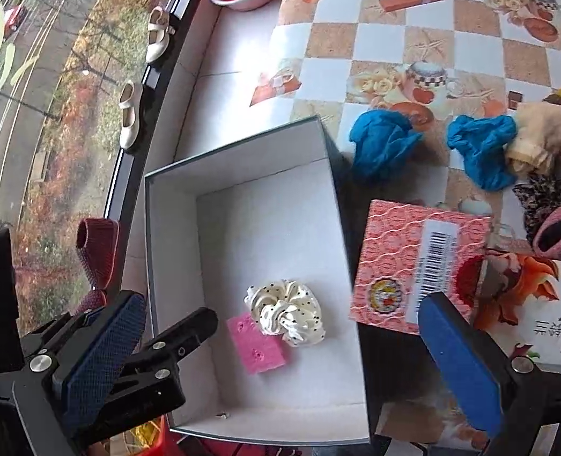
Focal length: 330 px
[INFO] depth at the pink carton at (418, 265): 183 millimetres
[INFO] the spot at (272, 417) distance to camera: 304 millimetres
[INFO] the spot at (272, 417) distance from the pink carton at (418, 265): 230 millimetres
[INFO] shallower of the spot at (105, 161) and the spot at (346, 38): the spot at (346, 38)
[INFO] further back: the spot at (11, 86) or the spot at (345, 66): the spot at (11, 86)
[INFO] the spot at (308, 90) depth value: 342 millimetres
[INFO] viewer distance to the spot at (86, 117): 901 millimetres
